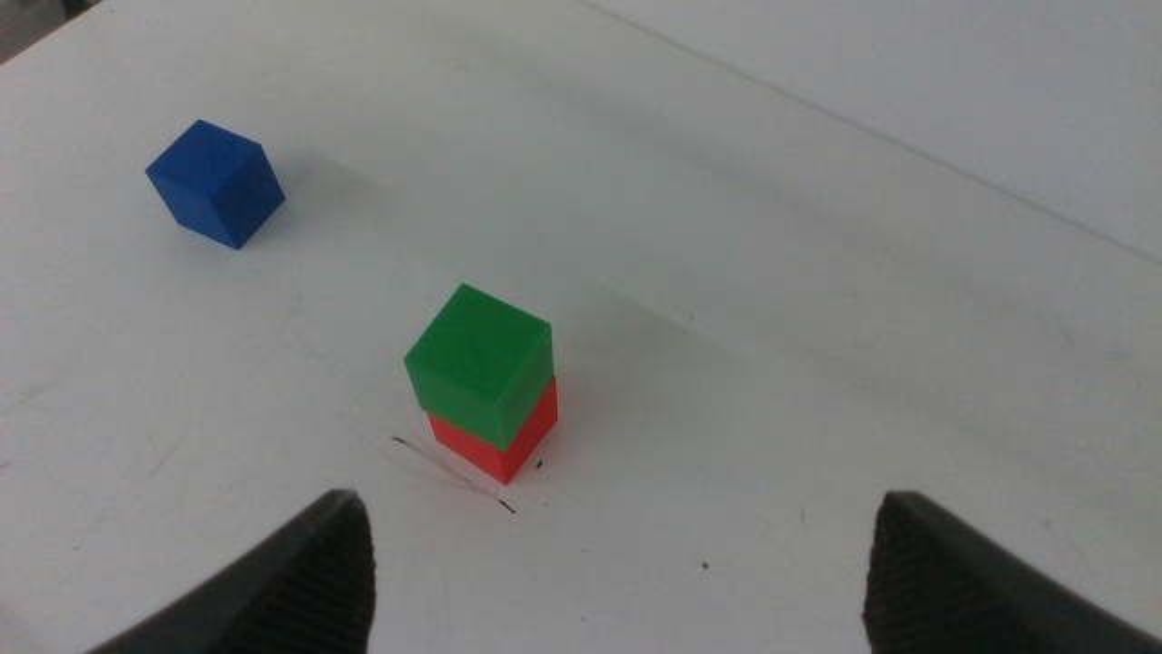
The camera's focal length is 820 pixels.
Input: For a two-finger grasp, how wide is the green cube located at [478, 362]? [metres]
Output: 0.066 meters
Input: Which is farther from the spot the photo was taken from, the blue cube located at [211, 175] or the green cube located at [478, 362]?
Output: the blue cube
